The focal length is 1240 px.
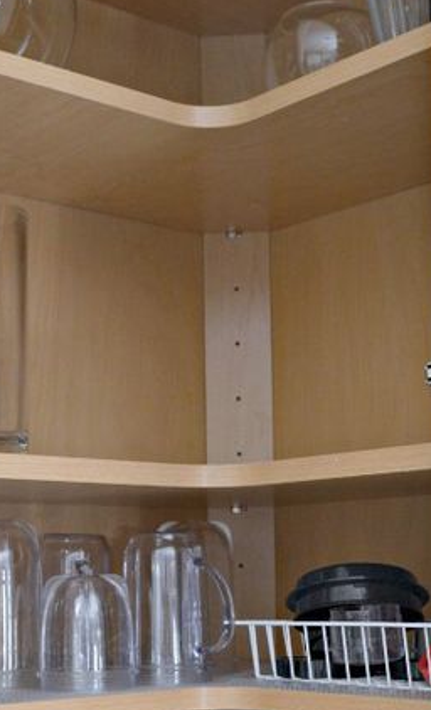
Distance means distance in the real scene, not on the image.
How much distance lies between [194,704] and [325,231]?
27.0 inches

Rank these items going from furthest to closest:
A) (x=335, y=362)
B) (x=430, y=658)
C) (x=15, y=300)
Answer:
(x=335, y=362), (x=15, y=300), (x=430, y=658)

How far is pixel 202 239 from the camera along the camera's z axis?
1.79 metres

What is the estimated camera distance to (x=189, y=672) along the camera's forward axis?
1438 mm

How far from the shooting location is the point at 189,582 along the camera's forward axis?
1473 millimetres

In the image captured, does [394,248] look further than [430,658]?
Yes

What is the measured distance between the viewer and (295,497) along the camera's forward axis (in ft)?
5.08

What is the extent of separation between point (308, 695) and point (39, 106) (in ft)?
2.18

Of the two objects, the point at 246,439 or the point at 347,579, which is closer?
the point at 347,579

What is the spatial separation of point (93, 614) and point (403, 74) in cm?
67

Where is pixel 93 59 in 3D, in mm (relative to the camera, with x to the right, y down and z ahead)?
(-164, -396, 1740)

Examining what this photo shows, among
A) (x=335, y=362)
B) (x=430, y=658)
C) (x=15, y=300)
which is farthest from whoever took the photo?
(x=335, y=362)

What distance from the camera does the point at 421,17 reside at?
4.31ft

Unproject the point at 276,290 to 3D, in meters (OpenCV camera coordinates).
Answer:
(0.09, -0.09, 1.74)

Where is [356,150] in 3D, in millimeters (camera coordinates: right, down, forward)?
(162, -232, 1442)

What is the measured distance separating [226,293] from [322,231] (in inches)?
6.9

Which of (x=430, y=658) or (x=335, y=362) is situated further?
(x=335, y=362)

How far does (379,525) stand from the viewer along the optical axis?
1.55 m

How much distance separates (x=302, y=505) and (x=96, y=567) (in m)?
0.31

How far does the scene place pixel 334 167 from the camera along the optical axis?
1497 millimetres

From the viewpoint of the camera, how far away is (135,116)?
1.35m

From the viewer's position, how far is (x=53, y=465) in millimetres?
1234

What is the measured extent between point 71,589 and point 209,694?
207 millimetres
